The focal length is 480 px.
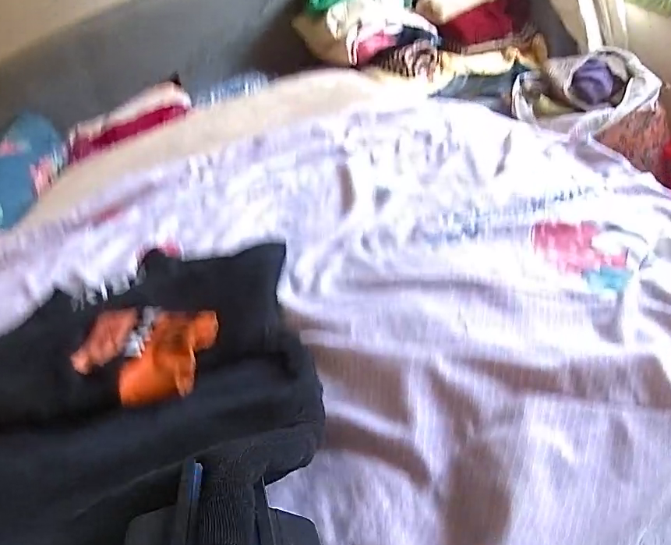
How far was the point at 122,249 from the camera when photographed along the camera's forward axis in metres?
0.595

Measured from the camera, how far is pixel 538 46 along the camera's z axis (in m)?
1.620

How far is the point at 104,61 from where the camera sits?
183.9 cm

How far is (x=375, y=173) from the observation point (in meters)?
0.606

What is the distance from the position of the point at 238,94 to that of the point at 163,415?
1725 millimetres

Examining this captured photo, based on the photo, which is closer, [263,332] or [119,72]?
[263,332]

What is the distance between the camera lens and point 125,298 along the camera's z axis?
1.438 feet

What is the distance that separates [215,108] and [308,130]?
3.061 feet

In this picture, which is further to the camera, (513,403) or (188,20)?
(188,20)

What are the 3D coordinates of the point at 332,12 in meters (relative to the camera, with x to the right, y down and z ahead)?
(0.043, -0.968, 1.603)

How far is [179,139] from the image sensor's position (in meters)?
1.303

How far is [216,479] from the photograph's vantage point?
0.095 m

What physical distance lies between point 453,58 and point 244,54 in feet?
2.999

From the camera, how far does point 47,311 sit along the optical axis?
0.461 meters

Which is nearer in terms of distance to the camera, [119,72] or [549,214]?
[549,214]

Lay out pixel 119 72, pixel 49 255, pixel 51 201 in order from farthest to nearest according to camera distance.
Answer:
pixel 119 72
pixel 51 201
pixel 49 255

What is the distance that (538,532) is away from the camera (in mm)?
179

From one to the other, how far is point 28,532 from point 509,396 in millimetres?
282

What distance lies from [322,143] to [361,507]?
0.643 metres

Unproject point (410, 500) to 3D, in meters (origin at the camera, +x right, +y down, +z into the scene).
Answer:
(0.041, 0.109, 0.217)

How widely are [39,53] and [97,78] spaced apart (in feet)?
1.115

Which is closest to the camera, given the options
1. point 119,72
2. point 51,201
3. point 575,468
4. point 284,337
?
point 575,468

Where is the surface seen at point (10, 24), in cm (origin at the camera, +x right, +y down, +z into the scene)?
(-148.1, -134.9, 176.0)
